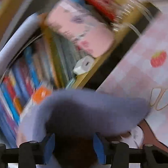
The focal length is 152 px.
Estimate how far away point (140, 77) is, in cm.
22.5
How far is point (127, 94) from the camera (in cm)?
23.6
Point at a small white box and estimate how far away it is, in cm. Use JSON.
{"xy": [83, 64], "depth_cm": 38.2}
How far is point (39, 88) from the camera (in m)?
0.429
